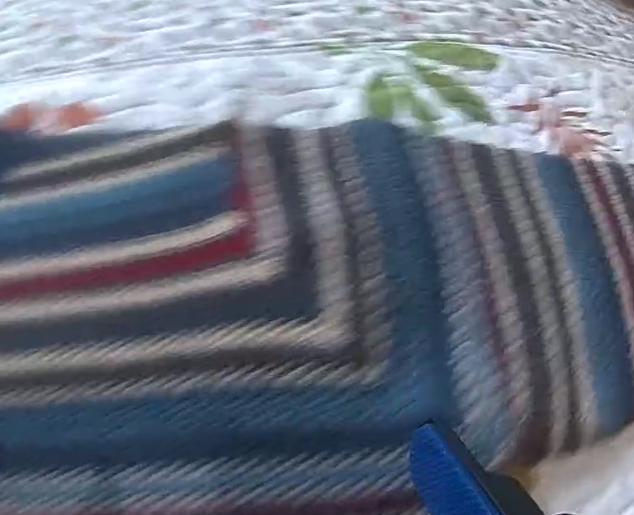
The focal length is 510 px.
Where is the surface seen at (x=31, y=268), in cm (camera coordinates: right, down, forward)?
(-12.7, 0.5, 20.3)

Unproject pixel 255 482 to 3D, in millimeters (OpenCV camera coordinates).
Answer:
(-21, 86, 182)

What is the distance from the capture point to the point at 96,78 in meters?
0.29

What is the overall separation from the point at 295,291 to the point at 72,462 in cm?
11.8

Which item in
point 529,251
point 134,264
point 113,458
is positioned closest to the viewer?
point 113,458

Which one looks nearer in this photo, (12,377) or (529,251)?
(12,377)

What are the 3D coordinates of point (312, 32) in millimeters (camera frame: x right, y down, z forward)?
(3, -161, 343)

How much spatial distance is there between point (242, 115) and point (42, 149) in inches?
4.65

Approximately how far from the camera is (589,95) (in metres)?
0.37

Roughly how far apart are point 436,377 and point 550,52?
321mm

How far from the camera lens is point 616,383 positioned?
9.46 inches

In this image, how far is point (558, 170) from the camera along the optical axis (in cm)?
30.4

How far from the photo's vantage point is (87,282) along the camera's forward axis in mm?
205

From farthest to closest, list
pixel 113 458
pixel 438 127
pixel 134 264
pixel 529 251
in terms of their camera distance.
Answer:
pixel 438 127, pixel 529 251, pixel 134 264, pixel 113 458

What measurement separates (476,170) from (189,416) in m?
0.20

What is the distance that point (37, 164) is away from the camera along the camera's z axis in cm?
23.6

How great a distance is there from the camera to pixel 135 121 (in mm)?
278

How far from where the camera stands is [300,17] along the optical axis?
1.149 feet

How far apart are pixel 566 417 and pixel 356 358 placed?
11.7 cm

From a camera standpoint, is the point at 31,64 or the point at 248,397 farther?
the point at 31,64

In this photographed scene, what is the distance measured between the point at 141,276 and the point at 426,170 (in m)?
0.16

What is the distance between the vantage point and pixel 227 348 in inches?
7.96
